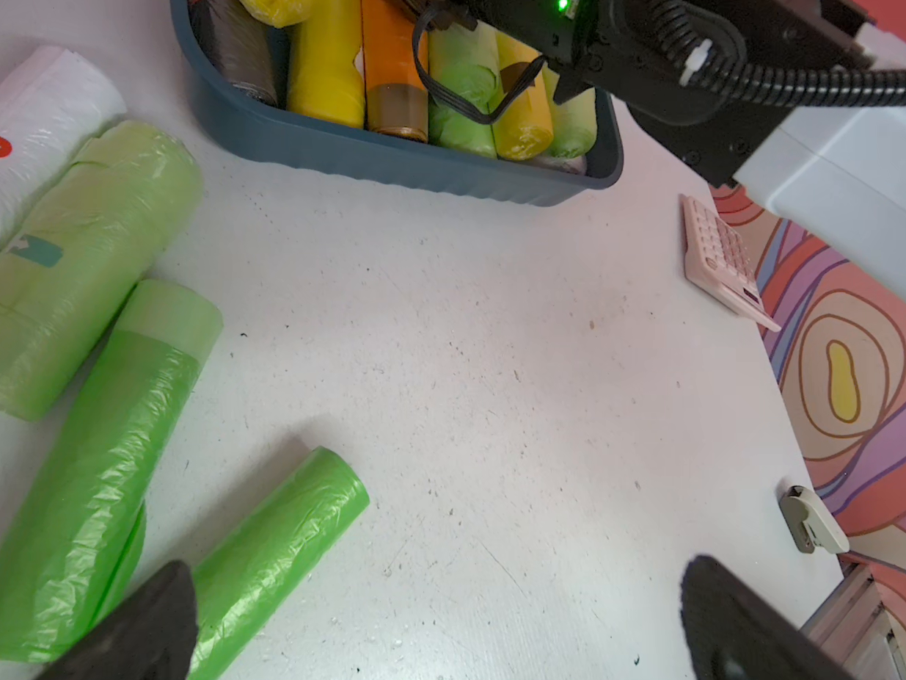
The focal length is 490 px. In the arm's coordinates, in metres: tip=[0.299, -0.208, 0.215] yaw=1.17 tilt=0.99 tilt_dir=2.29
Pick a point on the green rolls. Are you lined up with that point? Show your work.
Green rolls: at (274, 558)
Spot straight below the gripper: (234, 552)
Offset right in the picture ≈ 0.017 m
Offset up in the picture ≈ -0.002 m
Picture right, in the arm's axes = (cos(yaw), sin(yaw)) = (cos(1.17), sin(1.17)) = (0.390, 0.921)
Picture up, in the arm's axes = (-sin(yaw), cos(yaw)) = (-0.921, 0.390)
Move = offset right · picture right + offset up · picture up = 0.017 · (0.390, 0.921) + (-0.002) · (-0.921, 0.390) = (0.008, 0.015) m
Target = tip + move = (0.299, -0.208) + (0.008, 0.015) = (0.307, -0.193) m
Length of the move = √(0.008² + 0.015²) = 0.017 m
Lined up (within 0.02 m)? 0.017 < 0.02, so yes
